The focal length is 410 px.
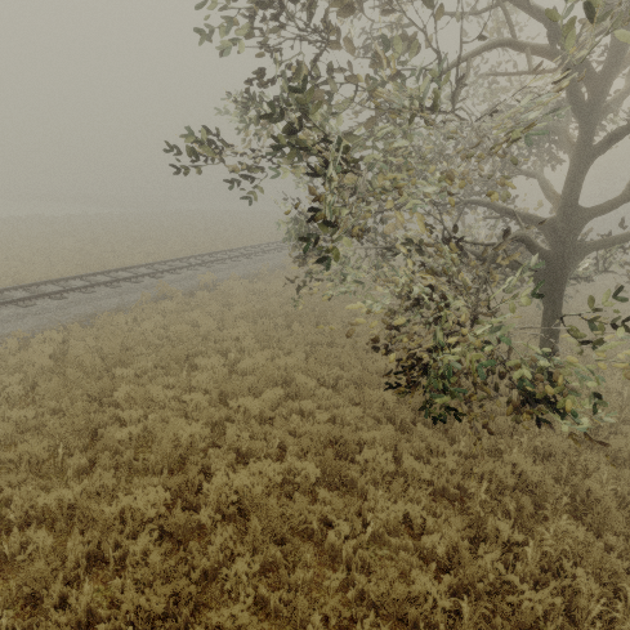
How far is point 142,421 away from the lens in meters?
8.38

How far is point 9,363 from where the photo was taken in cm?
940

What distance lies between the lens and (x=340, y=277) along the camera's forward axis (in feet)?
32.8

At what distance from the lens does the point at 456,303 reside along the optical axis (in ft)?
23.1

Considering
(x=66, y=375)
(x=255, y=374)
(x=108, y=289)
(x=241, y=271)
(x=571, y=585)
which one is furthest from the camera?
(x=241, y=271)

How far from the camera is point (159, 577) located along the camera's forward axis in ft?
16.3

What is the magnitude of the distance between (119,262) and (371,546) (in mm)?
20449

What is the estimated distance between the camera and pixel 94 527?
5.55m

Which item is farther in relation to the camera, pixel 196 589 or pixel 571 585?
pixel 571 585

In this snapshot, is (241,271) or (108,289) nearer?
(108,289)

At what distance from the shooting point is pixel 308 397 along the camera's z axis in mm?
9586

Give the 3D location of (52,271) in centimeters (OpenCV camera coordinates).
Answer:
(-1234, -205, 1867)

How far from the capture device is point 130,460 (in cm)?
715

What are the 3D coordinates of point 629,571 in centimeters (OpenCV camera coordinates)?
(440, 361, 605)

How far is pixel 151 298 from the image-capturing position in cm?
1535

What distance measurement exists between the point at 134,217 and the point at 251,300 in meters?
31.6

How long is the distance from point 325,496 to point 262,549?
1.31 m

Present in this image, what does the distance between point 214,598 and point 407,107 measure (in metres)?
6.67

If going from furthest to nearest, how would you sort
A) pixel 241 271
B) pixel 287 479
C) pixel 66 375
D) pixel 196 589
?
pixel 241 271, pixel 66 375, pixel 287 479, pixel 196 589

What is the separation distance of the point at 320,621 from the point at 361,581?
26.3 inches

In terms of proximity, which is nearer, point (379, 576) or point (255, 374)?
point (379, 576)

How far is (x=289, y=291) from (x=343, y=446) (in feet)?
32.5

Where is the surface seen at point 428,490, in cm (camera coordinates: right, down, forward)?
(187, 291, 697)
